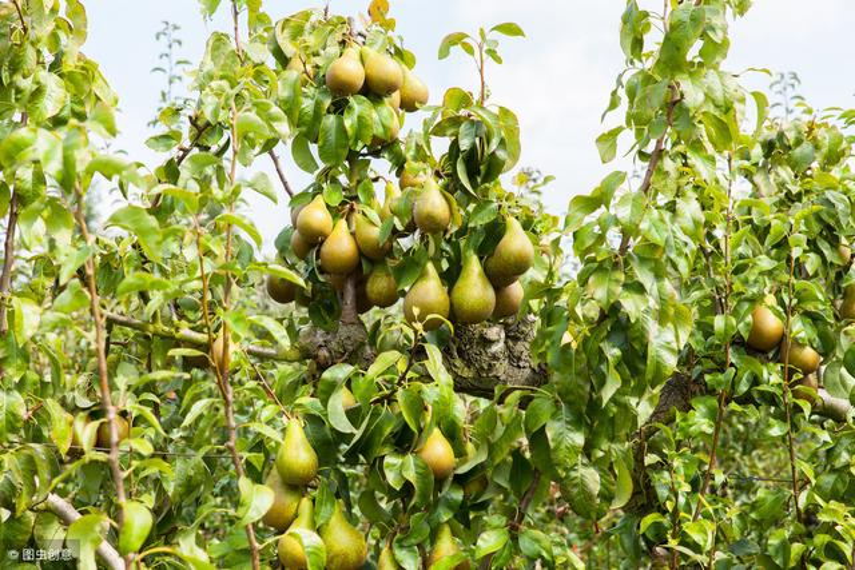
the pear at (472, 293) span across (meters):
0.06
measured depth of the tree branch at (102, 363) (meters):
1.62
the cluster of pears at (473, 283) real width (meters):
0.21
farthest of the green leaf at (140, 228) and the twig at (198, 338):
twig
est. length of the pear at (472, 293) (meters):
0.11
